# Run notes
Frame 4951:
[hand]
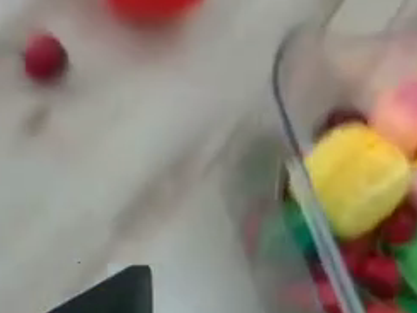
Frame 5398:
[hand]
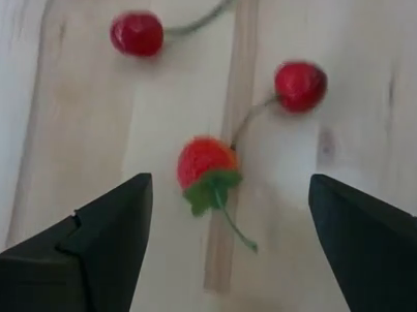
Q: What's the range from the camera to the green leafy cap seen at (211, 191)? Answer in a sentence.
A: The depth is 5.4 in.
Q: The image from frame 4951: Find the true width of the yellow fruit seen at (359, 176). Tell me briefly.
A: About 1.9 in.
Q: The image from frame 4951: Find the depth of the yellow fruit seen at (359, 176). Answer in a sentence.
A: The yellow fruit seen at (359, 176) sits about 9.9 in away.
